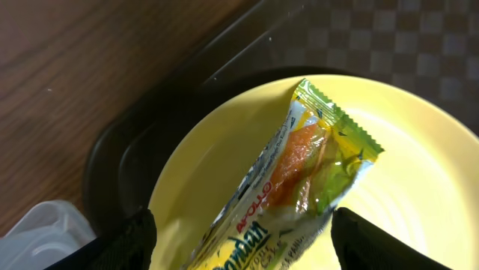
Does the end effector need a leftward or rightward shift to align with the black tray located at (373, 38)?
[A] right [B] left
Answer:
A
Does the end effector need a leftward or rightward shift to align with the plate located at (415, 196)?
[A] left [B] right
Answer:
B
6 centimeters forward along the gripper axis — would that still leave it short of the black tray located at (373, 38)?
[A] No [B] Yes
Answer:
B
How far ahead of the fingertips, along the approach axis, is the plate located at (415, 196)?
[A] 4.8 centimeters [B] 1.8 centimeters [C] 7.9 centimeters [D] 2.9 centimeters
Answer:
D
